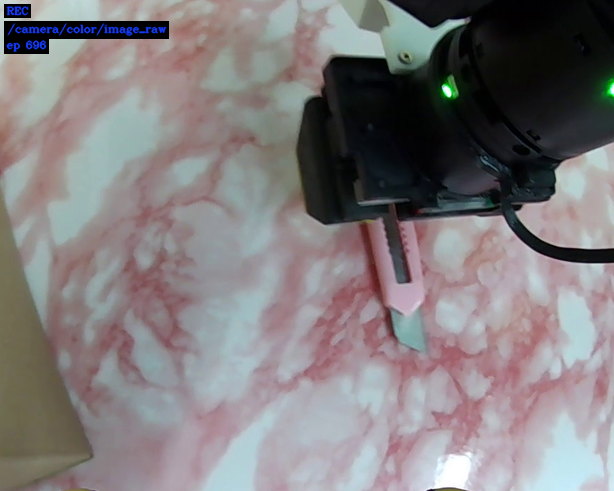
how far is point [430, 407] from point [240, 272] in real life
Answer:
about 125 millimetres
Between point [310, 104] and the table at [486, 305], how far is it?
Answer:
about 153 millimetres
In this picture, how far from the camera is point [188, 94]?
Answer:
about 288 millimetres
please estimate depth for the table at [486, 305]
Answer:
about 265 millimetres
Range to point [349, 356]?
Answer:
about 241 millimetres
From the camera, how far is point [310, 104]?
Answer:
about 212 millimetres
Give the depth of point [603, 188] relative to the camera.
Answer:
about 325 millimetres
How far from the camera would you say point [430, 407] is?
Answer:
about 237 millimetres
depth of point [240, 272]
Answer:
about 249 millimetres
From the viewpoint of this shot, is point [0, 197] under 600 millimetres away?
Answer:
yes
